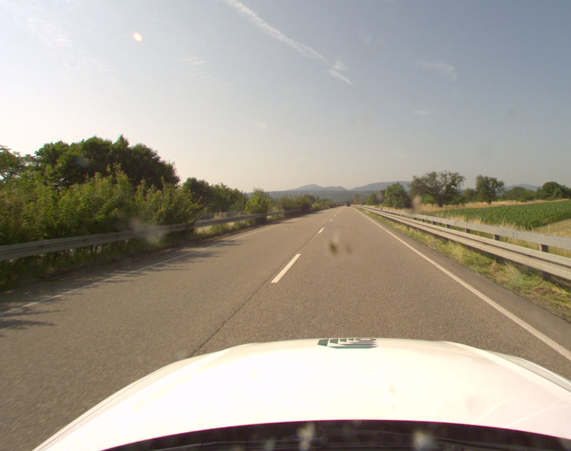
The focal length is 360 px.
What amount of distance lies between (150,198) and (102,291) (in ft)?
26.8

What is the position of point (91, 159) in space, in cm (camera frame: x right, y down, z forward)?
(-2043, -722, 4239)

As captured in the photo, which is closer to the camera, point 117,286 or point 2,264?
point 117,286

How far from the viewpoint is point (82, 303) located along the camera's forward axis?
258 inches

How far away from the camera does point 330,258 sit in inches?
394

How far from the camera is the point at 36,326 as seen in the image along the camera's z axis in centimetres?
537

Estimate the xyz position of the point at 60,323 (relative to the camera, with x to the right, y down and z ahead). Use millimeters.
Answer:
(-2908, 1261, 5415)

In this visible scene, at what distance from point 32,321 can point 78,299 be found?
1221 millimetres

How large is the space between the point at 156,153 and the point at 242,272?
44148 millimetres

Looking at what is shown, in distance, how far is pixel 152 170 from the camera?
4795 centimetres

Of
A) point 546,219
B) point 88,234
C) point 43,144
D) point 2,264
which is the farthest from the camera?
point 43,144

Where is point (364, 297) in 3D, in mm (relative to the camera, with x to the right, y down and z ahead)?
(1332, 1167, 5813)

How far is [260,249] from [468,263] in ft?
22.2

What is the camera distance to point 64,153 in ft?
145

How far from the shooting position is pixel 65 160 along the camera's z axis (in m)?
40.5

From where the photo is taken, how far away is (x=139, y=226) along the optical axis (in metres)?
13.2

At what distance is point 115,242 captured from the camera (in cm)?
1191

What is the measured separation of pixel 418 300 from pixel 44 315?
5497 mm

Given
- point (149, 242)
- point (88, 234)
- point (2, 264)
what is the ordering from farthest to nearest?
point (149, 242) > point (88, 234) > point (2, 264)

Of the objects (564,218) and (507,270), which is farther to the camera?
(564,218)

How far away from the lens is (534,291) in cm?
579

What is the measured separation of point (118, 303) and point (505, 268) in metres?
7.43

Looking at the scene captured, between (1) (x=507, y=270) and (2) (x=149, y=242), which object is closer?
(1) (x=507, y=270)
